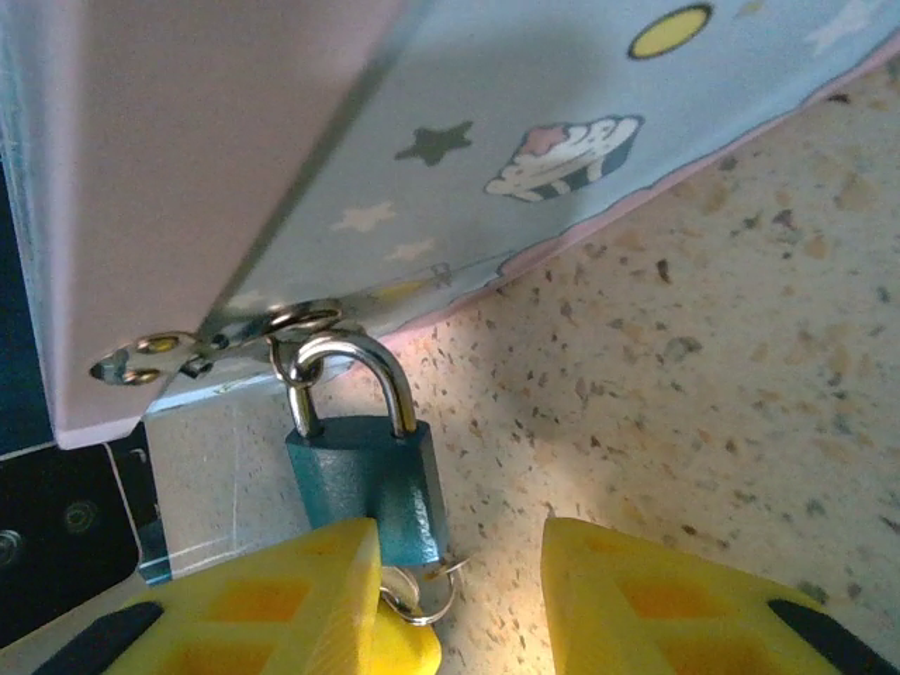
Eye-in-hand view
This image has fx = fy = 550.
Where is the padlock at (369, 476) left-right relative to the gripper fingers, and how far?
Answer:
Left by 1.5 cm.
